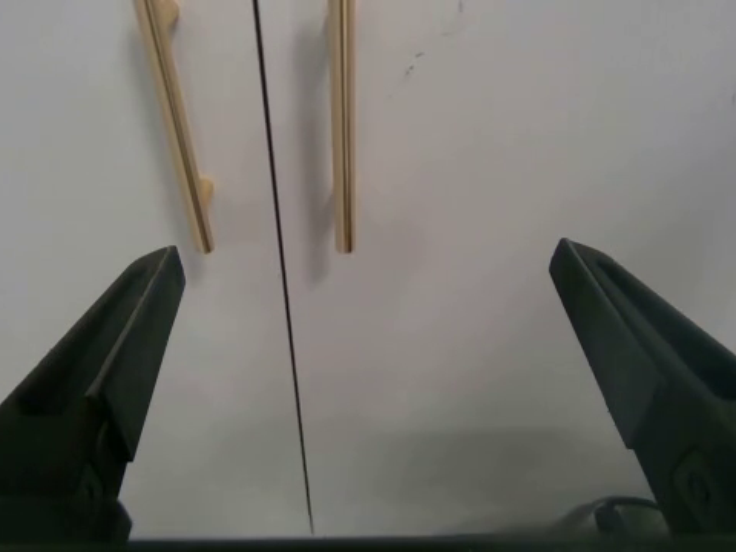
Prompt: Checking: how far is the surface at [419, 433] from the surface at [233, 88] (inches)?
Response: 12.8

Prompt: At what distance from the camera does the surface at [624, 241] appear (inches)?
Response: 12.1

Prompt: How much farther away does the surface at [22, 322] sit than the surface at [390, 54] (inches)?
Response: 3.2

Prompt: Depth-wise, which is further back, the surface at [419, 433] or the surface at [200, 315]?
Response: surface at [419, 433]

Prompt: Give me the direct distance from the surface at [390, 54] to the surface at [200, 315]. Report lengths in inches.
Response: 7.7

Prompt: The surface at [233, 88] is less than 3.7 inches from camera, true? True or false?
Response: false

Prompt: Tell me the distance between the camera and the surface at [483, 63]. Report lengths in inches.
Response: 9.0

